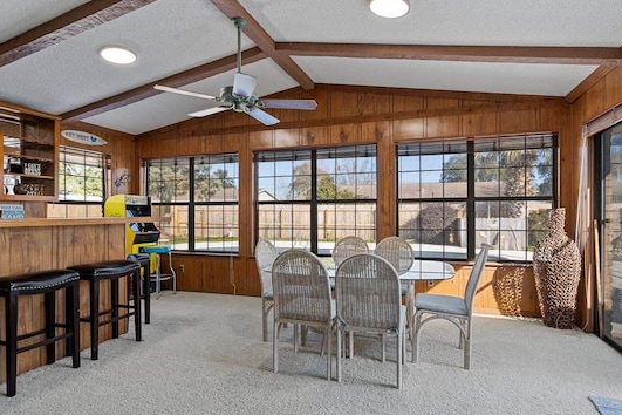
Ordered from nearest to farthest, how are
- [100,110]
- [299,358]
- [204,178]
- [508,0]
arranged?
[508,0]
[299,358]
[100,110]
[204,178]

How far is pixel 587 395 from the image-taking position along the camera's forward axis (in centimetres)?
245

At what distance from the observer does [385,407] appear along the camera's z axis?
7.77ft

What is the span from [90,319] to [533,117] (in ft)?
15.9

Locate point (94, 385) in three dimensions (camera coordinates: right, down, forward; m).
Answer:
(-1.49, 1.23, 2.80)

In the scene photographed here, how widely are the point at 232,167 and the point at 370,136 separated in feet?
7.21

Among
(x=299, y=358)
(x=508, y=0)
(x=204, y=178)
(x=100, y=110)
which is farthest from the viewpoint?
(x=204, y=178)

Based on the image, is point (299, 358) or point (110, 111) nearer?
point (299, 358)

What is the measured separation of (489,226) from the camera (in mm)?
4598

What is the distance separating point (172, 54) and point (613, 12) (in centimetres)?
367

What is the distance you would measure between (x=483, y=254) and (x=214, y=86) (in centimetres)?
374

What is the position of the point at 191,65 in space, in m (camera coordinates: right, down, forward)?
(-1.26, -1.51, 4.28)

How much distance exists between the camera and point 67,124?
5427mm

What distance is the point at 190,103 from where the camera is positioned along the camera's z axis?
549 cm

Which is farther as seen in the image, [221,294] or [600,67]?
[221,294]

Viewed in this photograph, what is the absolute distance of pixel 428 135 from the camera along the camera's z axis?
4767 mm

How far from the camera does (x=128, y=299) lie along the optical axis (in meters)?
4.08

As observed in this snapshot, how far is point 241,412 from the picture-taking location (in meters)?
2.37

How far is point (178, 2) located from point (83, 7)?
655 mm

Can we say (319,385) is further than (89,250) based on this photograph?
No

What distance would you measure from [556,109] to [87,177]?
20.5ft

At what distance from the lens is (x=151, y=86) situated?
4.67 m

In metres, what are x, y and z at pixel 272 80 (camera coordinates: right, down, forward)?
(-0.48, -1.61, 5.06)
